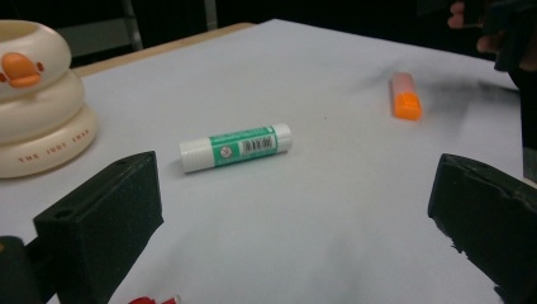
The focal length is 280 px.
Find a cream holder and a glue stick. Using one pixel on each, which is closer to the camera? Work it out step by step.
Cream holder: at (38, 100), depth ≈ 19.8 cm
Glue stick: at (234, 147), depth ≈ 22.8 cm
Comparison: 19.8 < 22.8
Closer to the camera: cream holder
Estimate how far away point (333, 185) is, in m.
0.224
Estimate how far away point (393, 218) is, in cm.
20.0
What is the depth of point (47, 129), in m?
0.209
